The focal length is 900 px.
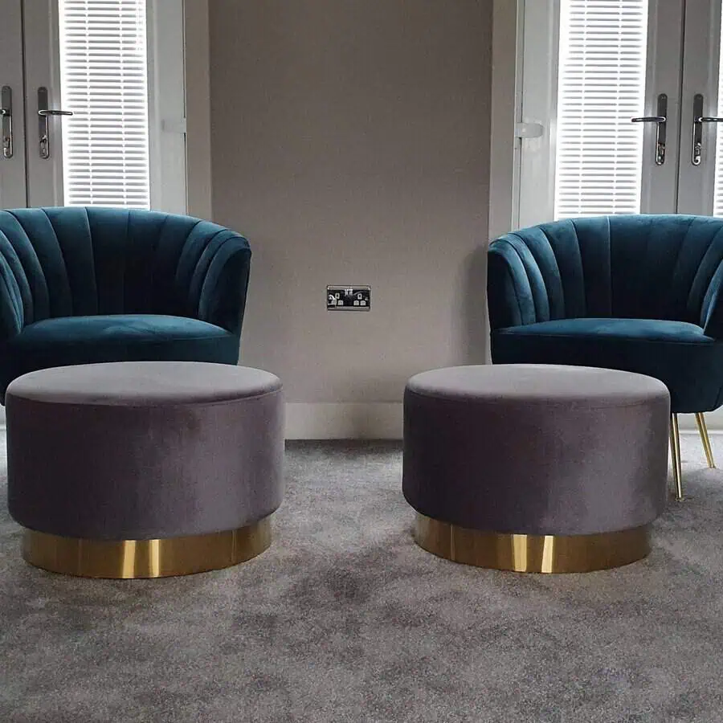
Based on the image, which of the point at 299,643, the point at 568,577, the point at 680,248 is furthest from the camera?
the point at 680,248

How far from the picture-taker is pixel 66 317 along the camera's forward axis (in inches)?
118

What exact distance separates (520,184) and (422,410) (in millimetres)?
1960

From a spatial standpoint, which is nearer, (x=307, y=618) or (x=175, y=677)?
(x=175, y=677)

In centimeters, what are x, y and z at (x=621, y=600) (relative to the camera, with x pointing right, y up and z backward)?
(50, -46, -172)

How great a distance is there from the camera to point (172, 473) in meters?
1.75

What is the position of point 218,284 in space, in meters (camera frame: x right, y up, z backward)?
(-0.47, 0.25, -2.95)

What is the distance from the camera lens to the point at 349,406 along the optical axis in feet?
11.5

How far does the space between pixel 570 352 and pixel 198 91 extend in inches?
67.2

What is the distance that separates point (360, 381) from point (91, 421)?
185 cm

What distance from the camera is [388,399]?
3523mm

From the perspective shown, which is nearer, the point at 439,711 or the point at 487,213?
the point at 439,711

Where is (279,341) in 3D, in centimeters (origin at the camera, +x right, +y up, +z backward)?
(-31, 8, -349)

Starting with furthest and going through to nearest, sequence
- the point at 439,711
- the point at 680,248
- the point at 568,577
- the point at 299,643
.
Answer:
1. the point at 680,248
2. the point at 568,577
3. the point at 299,643
4. the point at 439,711

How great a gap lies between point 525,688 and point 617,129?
2.82 m

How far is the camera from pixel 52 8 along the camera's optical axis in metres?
3.53

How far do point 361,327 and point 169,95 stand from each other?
1209mm

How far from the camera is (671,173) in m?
3.66

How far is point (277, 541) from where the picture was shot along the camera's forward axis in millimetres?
2096

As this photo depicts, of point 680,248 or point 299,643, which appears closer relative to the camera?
point 299,643

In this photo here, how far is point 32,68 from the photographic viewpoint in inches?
140

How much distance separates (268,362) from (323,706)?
228cm

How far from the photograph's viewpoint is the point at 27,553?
1.91m
